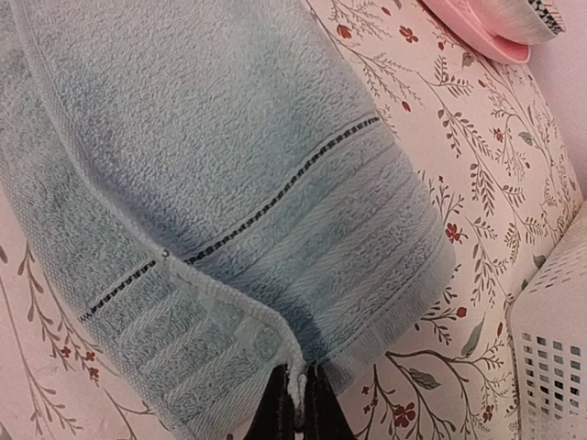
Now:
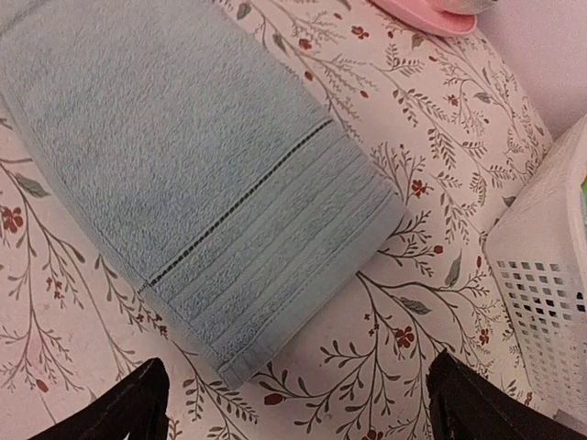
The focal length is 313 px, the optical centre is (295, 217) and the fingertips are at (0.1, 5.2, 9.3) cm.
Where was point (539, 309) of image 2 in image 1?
[559, 394]
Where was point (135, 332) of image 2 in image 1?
[58, 368]
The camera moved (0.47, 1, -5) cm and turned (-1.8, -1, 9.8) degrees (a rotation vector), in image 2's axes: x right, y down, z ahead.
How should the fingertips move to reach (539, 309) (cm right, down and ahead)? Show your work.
In image 1: (559, 394)
Lens distortion: too large to triangulate
Depth by eye ≈ 17.7 cm
Right of the camera ≈ 18.2 cm
Down from the camera ≈ 6.8 cm
From the fingertips = (right, down, depth) - fingertips = (18.2, 6.8, 17.7) - (0.1, 5.2, 9.3) = (18.1, 1.6, 8.4) cm
Is that point where the fingertips would close? no
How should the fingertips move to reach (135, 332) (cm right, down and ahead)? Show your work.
In image 1: (58, 368)
Lens distortion: too large to triangulate
Depth by eye ≈ 13.9 cm
Right of the camera ≈ -8.2 cm
Down from the camera ≈ 5.9 cm
From the fingertips = (right, down, depth) - fingertips = (-8.2, 5.9, 13.9) - (0.1, 5.2, 9.3) = (-8.3, 0.7, 4.6) cm
Is that point where the fingertips would close? no
